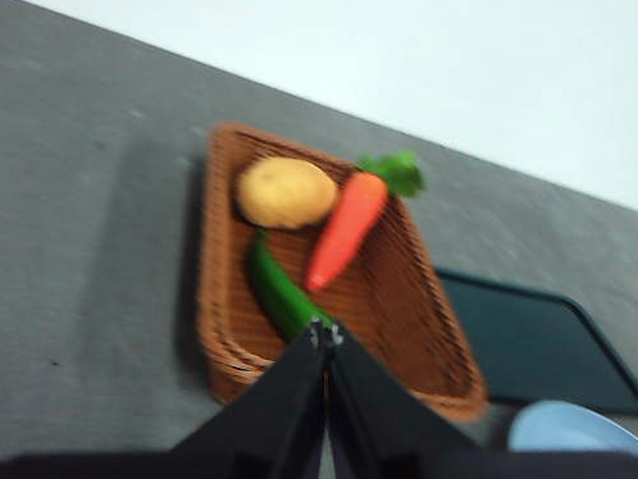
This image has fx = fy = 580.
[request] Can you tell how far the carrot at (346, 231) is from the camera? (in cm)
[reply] Close to 48.1 cm.
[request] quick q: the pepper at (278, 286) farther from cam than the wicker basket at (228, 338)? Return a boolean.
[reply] True
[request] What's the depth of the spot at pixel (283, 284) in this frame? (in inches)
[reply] Somewhere near 16.3 in.
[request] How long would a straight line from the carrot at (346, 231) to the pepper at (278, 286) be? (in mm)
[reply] Somewhere around 95 mm.
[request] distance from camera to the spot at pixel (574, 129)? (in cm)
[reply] 90.7 cm or so.
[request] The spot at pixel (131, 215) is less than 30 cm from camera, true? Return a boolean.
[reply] False
